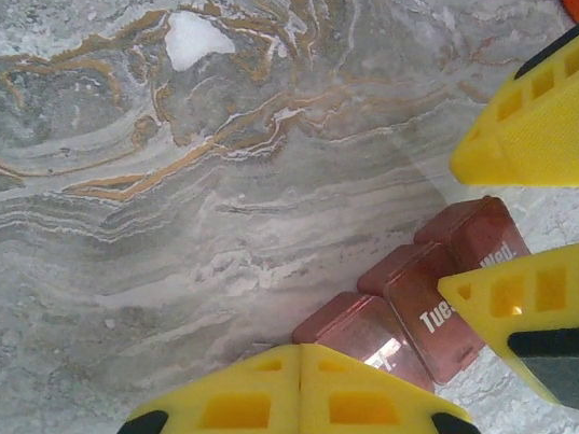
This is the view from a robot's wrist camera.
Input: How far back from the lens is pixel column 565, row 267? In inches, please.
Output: 3.6
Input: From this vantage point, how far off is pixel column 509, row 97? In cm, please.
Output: 14.0
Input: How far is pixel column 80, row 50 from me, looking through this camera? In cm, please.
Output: 12.1
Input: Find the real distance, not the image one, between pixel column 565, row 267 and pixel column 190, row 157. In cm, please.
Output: 10.4
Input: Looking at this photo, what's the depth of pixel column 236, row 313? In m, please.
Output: 0.133
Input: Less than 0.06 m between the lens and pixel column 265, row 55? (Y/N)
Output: N.
